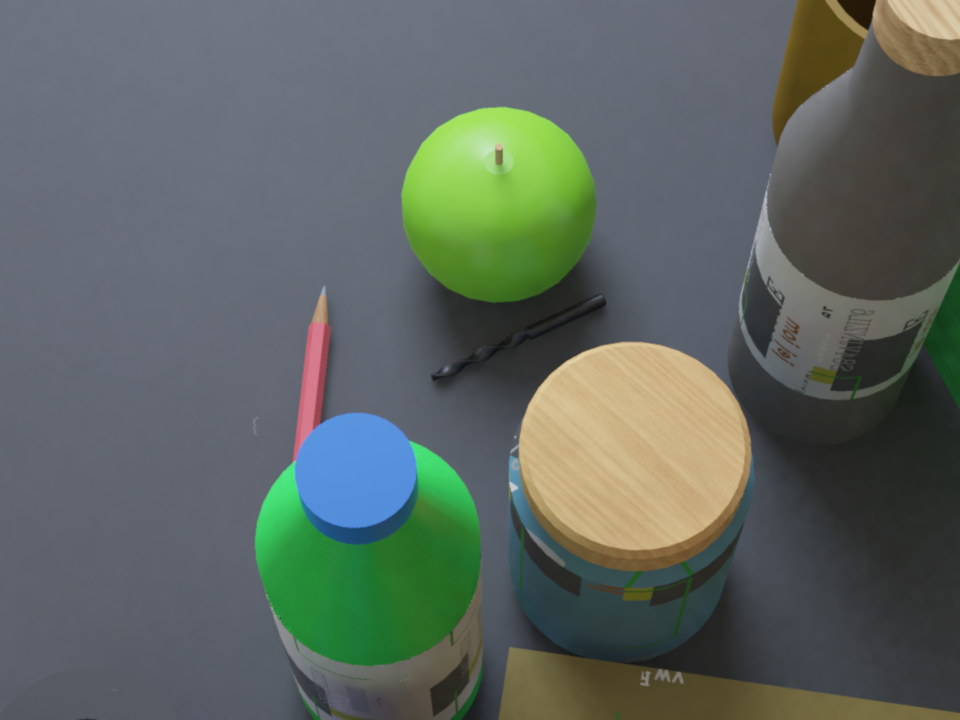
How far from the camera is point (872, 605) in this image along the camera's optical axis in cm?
69.7

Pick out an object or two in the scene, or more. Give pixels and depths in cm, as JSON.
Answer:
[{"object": "jar", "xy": [627, 500], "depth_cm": 59.9}]

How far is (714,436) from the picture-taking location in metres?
0.606

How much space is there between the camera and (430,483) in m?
0.559

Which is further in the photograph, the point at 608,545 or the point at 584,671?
the point at 584,671

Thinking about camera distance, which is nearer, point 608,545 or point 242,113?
point 608,545

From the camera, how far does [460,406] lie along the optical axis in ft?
2.378

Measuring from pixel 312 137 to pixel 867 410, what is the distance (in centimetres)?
21.9

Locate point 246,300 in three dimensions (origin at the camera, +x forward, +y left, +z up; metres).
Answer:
(0.741, 0.080, 0.020)

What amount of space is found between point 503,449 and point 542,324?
4.6 cm

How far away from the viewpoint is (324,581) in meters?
0.552

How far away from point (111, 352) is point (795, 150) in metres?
0.261

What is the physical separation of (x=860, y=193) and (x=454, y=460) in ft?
0.642

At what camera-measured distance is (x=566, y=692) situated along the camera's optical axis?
65.7 cm

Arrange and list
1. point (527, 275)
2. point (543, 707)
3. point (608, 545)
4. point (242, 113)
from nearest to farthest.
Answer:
point (608, 545) → point (543, 707) → point (527, 275) → point (242, 113)

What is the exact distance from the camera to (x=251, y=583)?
701 mm

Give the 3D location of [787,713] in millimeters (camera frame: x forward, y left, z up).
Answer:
(653, -93, -107)

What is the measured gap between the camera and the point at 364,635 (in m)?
0.562
